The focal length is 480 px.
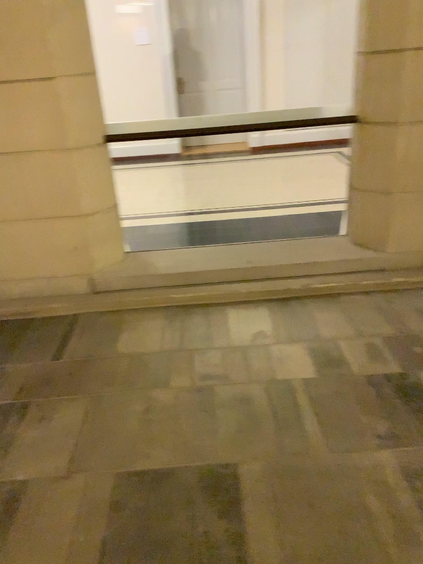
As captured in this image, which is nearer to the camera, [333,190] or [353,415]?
[353,415]

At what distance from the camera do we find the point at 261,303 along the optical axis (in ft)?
9.43

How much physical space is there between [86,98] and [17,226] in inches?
35.4

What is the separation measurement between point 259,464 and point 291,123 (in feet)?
6.73

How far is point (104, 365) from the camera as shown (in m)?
2.39

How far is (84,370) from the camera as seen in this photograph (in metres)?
2.37

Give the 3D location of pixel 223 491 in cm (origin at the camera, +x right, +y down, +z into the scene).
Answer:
(4, 72, 166)

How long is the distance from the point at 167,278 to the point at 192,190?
6.57 feet

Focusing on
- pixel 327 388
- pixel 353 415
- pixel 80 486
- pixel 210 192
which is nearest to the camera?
pixel 80 486

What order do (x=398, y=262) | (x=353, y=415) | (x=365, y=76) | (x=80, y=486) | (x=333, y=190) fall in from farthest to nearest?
(x=333, y=190) > (x=398, y=262) > (x=365, y=76) > (x=353, y=415) > (x=80, y=486)

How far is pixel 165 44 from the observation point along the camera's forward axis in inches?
111

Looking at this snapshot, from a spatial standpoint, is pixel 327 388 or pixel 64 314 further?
pixel 64 314

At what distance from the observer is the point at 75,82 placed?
2668mm

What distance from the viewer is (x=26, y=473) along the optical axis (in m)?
1.79

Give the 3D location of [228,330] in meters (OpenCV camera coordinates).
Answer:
(0.09, 0.26, 2.63)

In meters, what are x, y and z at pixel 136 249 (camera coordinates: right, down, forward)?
(-0.58, -0.25, 3.69)

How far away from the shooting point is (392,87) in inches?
107

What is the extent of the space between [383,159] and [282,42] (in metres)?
0.93

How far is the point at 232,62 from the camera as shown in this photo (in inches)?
114

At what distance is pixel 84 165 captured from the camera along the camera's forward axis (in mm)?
2846

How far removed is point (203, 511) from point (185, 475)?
168 mm

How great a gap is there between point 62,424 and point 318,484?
1067mm

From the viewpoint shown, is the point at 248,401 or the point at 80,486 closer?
the point at 80,486
